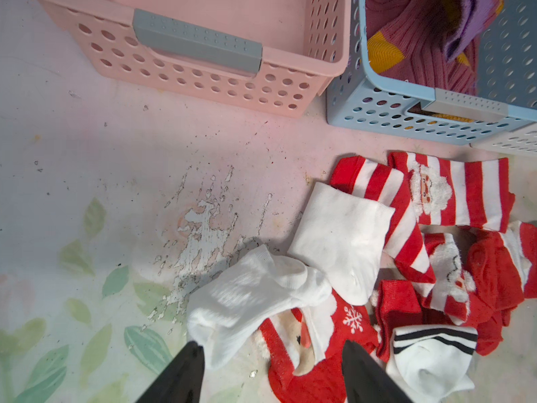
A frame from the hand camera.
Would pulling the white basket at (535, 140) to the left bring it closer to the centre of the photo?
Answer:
Yes.
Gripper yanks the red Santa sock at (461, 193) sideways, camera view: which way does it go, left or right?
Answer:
Left.
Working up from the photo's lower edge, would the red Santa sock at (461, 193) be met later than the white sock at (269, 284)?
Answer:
Yes.
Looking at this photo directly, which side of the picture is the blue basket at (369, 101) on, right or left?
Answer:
Right.
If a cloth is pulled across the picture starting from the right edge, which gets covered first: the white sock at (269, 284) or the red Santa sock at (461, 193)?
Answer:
The red Santa sock.
